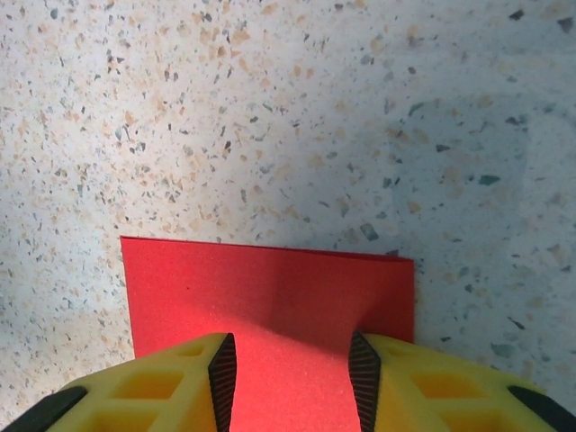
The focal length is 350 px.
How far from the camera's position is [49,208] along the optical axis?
0.430ft

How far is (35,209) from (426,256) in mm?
140

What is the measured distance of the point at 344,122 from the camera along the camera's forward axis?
8.4 centimetres

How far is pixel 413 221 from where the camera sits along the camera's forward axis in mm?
82

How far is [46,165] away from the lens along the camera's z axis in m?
0.128

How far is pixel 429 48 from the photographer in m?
0.075

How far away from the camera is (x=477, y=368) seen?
6.9cm

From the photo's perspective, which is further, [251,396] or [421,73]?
[251,396]

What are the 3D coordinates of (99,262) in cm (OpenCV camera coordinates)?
(-6.8, 1.5, 12.6)

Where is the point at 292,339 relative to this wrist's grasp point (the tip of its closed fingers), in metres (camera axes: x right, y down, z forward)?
(0.000, 0.000, 0.007)

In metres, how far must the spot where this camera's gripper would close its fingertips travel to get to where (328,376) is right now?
0.014

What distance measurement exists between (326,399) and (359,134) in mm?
73

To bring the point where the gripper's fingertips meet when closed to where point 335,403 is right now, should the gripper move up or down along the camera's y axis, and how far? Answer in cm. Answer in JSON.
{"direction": "down", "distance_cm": 1.7}

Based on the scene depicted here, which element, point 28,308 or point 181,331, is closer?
point 181,331

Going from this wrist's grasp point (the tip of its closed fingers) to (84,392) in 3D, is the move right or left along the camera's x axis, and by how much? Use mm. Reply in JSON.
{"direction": "left", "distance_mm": 38}

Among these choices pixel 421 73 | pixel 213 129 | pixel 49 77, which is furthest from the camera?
pixel 49 77

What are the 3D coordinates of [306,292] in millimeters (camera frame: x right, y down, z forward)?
(5, 20, 96)

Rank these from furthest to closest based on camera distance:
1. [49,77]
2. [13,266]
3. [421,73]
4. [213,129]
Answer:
[13,266] > [49,77] > [213,129] > [421,73]

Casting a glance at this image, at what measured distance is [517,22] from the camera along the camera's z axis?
68 mm

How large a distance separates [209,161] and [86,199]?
54 millimetres

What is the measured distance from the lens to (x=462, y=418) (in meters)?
0.057

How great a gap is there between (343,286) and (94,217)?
0.090 meters

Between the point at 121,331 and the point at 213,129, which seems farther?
the point at 121,331

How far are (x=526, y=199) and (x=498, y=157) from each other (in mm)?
10

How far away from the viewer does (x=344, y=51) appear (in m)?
0.082

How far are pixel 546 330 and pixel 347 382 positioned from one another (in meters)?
0.049

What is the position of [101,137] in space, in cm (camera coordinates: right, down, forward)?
(-6.2, -2.7, 11.5)
